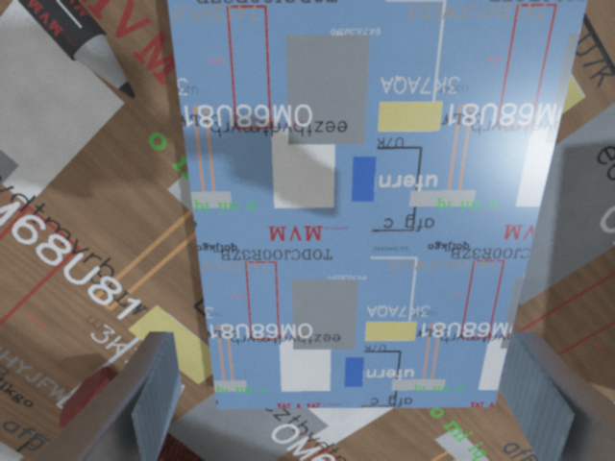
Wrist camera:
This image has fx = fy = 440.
am i right that the book located at [367, 189] is further from camera than pixel [331, 6]
1) Yes 2) No

1) Yes

am i right that pixel [143, 47] is further from camera than pixel [463, 292]
1) No 2) Yes

1) No

I'd like the distance from the camera to pixel [155, 45].
1) 3.7 cm 2) 8.2 cm 3) 18.0 cm 4) 39.7 cm

3) 18.0 cm

Range to pixel [328, 107]?
1) 8.2 cm 2) 12.1 cm 3) 17.7 cm 4) 26.0 cm

3) 17.7 cm

From this vantage point, how far off is pixel [72, 162]?
1) 20.1 cm 2) 12.9 cm

1) 20.1 cm

Quick one: depth of pixel [456, 212]?
1) 19.6 cm 2) 6.2 cm 3) 11.0 cm

1) 19.6 cm

Next, the distance between the book located at [367, 189] and pixel [155, 45].
1) 5.1 cm 2) 10.6 cm 3) 3.5 cm 4) 7.3 cm

2) 10.6 cm

